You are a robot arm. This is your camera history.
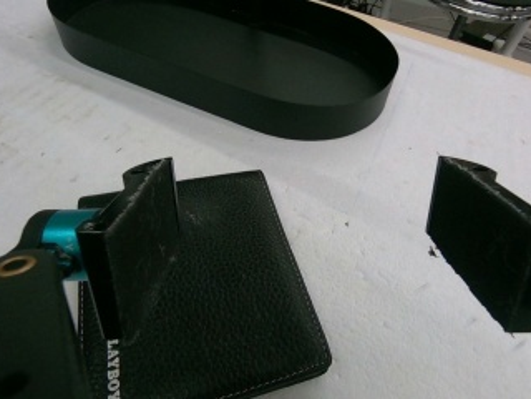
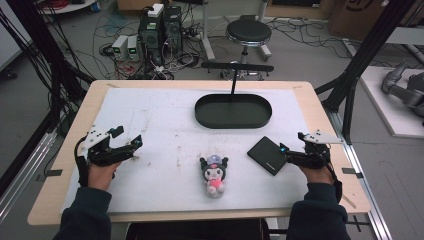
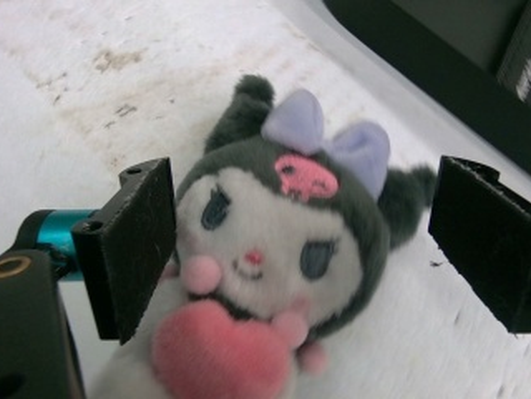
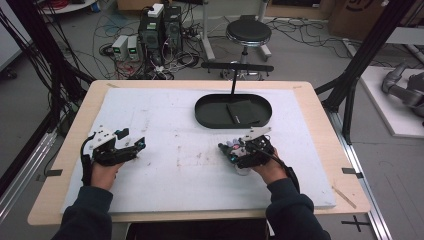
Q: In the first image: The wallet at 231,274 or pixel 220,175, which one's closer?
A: The wallet at 231,274.
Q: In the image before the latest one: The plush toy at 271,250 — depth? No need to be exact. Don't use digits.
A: Eleven centimetres.
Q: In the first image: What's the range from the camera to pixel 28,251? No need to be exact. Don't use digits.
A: Seven centimetres.
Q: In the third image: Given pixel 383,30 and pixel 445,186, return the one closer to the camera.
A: Pixel 445,186.
